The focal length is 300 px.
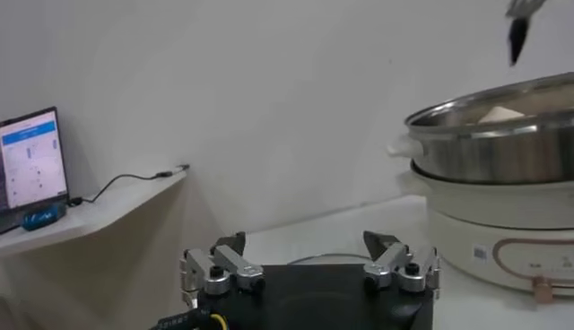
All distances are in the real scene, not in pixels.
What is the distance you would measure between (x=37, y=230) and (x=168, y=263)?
389 mm

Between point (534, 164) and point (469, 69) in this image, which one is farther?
point (469, 69)

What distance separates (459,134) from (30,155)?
3.137 feet

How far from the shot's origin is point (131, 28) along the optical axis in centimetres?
69.7

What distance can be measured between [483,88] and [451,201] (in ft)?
1.387

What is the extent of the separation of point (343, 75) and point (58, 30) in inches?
27.65

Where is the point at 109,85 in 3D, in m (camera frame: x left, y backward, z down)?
(0.453, -0.734, -0.206)

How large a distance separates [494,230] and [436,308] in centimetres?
12.2

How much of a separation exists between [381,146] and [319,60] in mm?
250

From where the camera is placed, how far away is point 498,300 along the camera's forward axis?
357 millimetres

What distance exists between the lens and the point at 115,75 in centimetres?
72.7

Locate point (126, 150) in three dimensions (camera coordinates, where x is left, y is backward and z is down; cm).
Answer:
(43.1, -77.0, -4.6)

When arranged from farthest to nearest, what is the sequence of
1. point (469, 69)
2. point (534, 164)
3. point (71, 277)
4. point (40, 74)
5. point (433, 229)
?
point (71, 277) > point (40, 74) > point (469, 69) > point (433, 229) > point (534, 164)

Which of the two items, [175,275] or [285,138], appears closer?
[285,138]

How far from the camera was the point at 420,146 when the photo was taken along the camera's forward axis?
40.9 cm

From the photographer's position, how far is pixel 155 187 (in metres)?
0.616

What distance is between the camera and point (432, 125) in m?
0.510

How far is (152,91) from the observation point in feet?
2.388

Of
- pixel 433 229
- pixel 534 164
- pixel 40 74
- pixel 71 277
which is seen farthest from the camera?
pixel 71 277

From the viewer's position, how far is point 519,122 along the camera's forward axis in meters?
0.295

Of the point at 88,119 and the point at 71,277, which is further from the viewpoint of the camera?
the point at 71,277

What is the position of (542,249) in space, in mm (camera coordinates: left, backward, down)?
(-276, -319, 90)

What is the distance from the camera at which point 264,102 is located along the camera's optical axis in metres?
0.710
